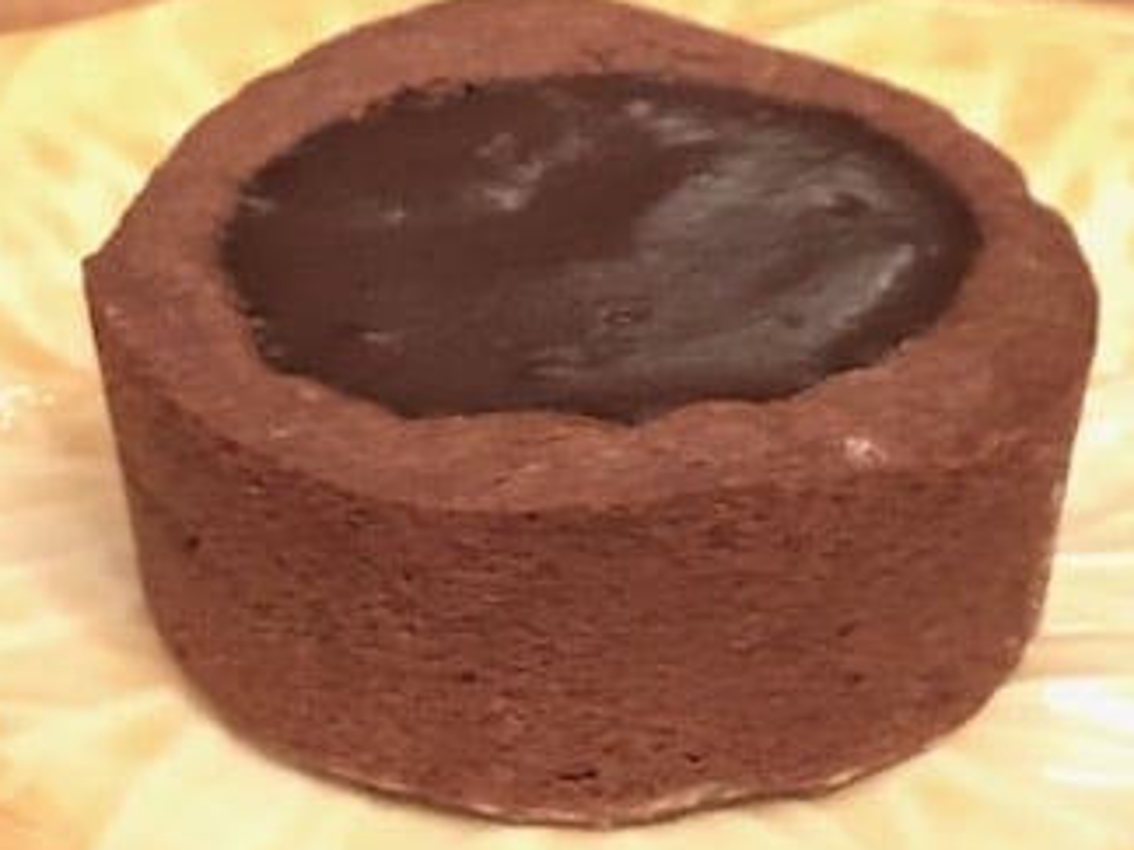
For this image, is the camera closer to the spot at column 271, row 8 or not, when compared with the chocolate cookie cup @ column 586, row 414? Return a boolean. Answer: False
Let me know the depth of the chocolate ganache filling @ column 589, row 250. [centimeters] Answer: About 38.2 cm.
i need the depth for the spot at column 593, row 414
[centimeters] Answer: About 36.7 cm.
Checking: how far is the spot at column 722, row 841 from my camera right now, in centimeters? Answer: About 37.3 cm.
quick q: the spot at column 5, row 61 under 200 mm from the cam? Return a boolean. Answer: False
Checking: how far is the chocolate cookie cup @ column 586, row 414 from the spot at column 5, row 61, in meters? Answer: About 0.086 m.
